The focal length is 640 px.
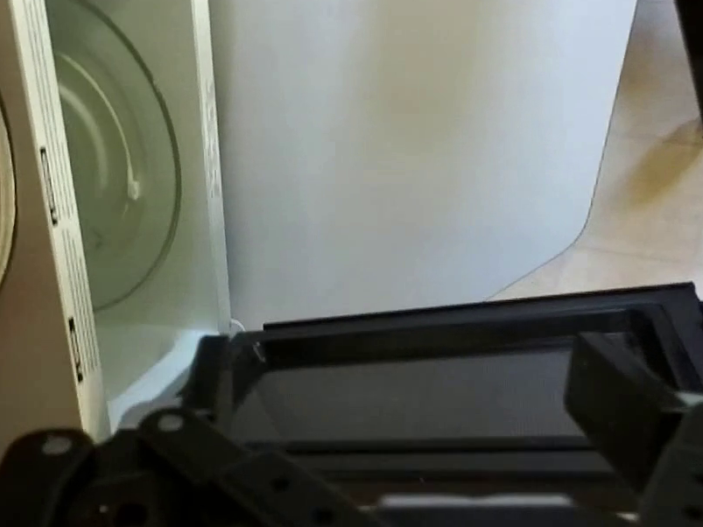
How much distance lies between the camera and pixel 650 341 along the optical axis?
1.832ft

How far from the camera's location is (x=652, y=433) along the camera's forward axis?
133 millimetres

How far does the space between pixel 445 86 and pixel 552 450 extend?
359mm

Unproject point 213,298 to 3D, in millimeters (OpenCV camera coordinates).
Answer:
(-155, 39, 707)

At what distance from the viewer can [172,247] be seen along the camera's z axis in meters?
0.691

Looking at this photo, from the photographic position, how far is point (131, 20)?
1.996 feet

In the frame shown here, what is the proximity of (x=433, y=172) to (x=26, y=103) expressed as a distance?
392mm

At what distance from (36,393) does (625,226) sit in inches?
48.19

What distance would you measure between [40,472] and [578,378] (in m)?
0.124

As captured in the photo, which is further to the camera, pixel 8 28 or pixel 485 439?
pixel 485 439

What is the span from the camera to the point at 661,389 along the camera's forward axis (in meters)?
0.135

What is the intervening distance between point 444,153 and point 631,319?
0.229 meters

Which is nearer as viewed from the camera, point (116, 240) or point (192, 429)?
point (192, 429)

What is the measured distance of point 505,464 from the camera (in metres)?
0.412

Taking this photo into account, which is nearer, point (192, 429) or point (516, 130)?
point (192, 429)

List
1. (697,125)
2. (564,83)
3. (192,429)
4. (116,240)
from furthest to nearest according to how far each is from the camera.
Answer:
(697,125), (116,240), (564,83), (192,429)

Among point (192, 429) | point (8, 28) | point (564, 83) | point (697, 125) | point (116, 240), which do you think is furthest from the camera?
point (697, 125)

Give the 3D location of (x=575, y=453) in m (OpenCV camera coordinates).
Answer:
(0.137, 0.118, 0.412)

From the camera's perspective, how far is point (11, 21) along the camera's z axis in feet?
1.245

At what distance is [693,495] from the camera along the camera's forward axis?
93 mm

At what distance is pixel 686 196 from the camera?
134.3cm

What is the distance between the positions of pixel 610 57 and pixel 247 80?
345 mm

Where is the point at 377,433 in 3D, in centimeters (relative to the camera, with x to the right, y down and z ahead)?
(2.1, 14.5, 54.8)
